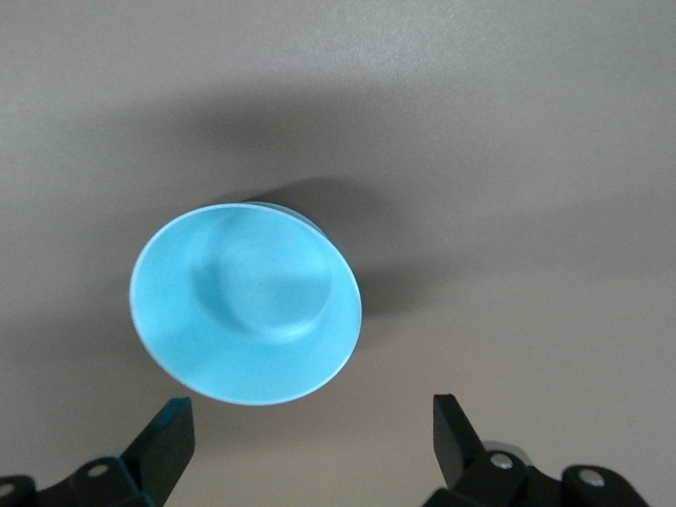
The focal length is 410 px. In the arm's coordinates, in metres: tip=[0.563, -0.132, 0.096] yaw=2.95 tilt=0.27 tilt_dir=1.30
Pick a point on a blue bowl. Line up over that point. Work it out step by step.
Blue bowl: pixel (245, 317)
Where the gripper would land: (324, 289)
Gap right in the image ≈ -0.051 m
Gap up in the image ≈ -0.019 m
Image right, in the arm's axes = (cos(yaw), sin(yaw)) = (cos(2.95), sin(2.95)) = (-0.982, 0.190)
Image up, in the arm's axes = (-sin(yaw), cos(yaw)) = (-0.190, -0.982)
Move = gap right × image right + gap up × image up = -0.051 × (-0.982, 0.190) + (-0.019) × (-0.190, -0.982) = (0.054, 0.009) m
New position = tip + move = (0.563, -0.132) + (0.054, 0.009) = (0.617, -0.123) m
Length of the move = √(0.054² + 0.009²) = 0.055 m
Lined up already (within 0.02 m)? 0.055 ≥ 0.02, so no
